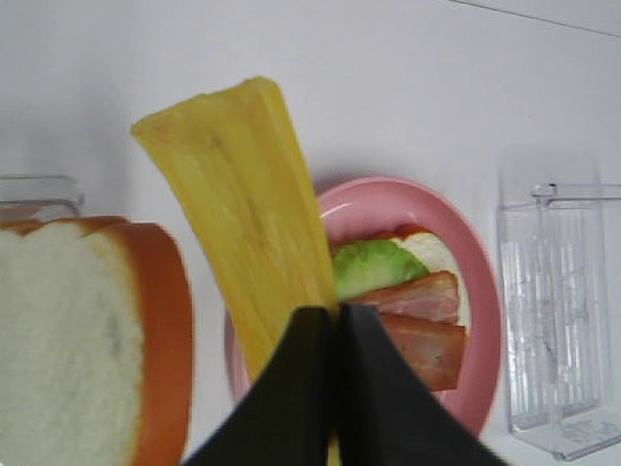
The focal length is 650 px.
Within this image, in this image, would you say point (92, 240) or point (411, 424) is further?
point (92, 240)

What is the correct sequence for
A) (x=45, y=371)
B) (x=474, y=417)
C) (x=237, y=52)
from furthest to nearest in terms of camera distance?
1. (x=474, y=417)
2. (x=237, y=52)
3. (x=45, y=371)

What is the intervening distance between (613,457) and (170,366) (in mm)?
507

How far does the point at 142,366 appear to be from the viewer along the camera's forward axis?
0.222 meters

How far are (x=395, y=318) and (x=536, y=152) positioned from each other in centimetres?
22.7

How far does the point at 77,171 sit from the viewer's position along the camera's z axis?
34.1cm

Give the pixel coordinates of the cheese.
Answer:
(237, 204)

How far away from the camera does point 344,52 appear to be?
0.434 metres

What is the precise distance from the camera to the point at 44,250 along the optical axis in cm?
26.7

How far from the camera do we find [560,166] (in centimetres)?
56.1

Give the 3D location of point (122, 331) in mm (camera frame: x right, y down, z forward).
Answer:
(-64, 33, 228)

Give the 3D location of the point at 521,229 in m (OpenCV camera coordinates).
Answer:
(0.172, -0.003, 0.530)

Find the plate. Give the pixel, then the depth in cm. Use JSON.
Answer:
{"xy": [472, 257], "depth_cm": 46.4}

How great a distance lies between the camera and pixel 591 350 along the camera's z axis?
577 millimetres

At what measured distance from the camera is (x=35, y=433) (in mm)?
273

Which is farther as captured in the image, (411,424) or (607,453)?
(607,453)

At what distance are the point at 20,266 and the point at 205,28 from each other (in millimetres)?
175

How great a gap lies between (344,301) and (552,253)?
0.241 metres

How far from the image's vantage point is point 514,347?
52.2 cm
